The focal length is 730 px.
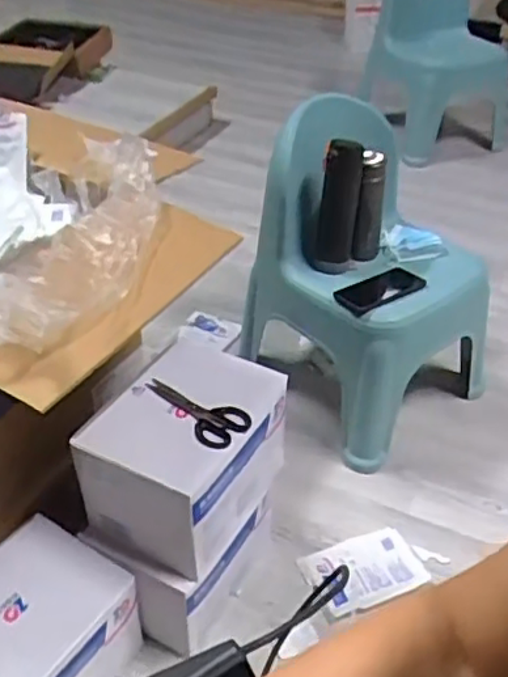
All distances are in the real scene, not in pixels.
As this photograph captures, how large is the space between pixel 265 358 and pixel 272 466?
0.59m

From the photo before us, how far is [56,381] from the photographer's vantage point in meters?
0.78

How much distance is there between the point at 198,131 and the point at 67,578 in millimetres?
2135

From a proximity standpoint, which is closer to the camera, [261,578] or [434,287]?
[261,578]

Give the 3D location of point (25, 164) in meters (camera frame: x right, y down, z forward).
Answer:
(-0.350, -0.266, 1.133)

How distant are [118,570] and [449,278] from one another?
0.84 meters

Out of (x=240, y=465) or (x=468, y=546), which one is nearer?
(x=240, y=465)

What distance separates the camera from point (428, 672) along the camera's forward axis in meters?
0.34

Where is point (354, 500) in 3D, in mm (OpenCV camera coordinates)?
(190, 308, 1373)

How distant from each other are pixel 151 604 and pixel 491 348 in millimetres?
1061

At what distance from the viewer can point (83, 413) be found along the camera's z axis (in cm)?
105.9

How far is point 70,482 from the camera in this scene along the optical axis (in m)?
1.08

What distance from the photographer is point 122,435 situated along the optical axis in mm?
982

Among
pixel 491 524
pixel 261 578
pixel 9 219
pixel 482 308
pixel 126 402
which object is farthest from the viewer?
pixel 482 308

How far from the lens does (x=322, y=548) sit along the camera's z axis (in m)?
1.27

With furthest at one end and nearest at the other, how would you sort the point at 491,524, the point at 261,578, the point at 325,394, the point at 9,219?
the point at 325,394, the point at 491,524, the point at 261,578, the point at 9,219

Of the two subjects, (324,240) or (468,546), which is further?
(324,240)

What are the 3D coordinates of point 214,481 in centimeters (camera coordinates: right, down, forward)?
(-5.2, 18.7, 94.6)

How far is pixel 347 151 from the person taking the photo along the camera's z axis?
1.29 metres

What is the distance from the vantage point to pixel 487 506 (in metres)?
1.38

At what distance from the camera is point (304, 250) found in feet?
4.75

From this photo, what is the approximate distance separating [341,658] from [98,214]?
2.707 feet

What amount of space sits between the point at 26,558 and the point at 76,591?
0.275ft
